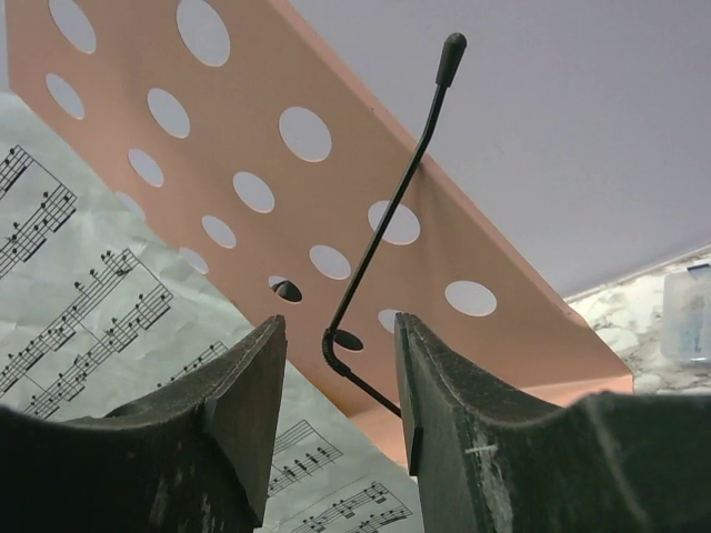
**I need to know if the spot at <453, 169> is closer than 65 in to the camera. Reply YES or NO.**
YES.

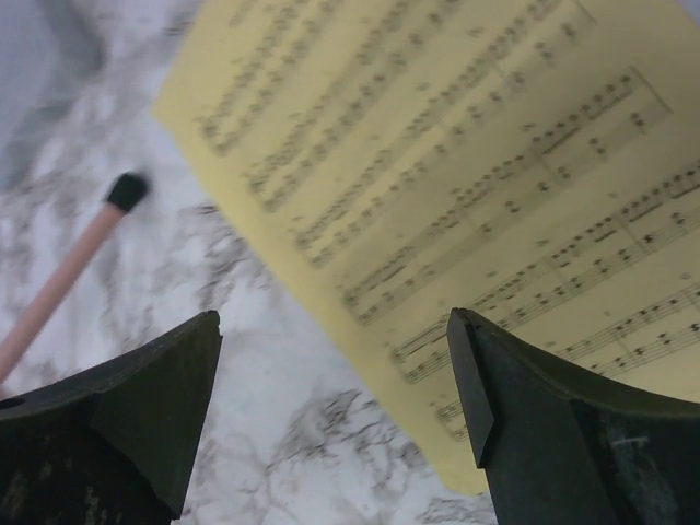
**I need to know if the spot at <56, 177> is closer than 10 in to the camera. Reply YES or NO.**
NO.

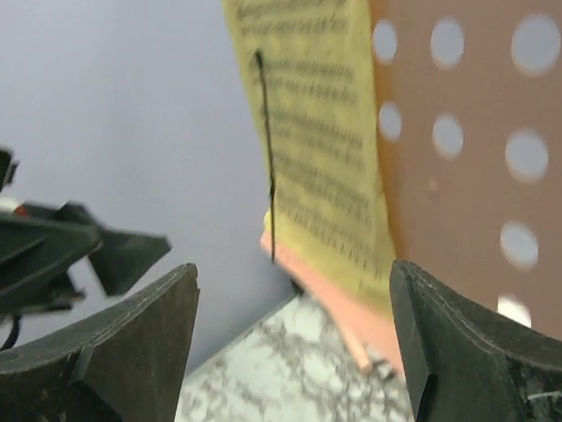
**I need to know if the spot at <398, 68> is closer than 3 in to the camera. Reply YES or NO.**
NO.

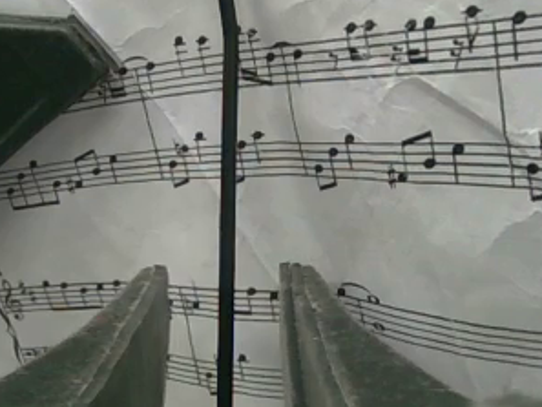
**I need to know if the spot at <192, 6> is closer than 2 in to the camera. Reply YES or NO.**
NO.

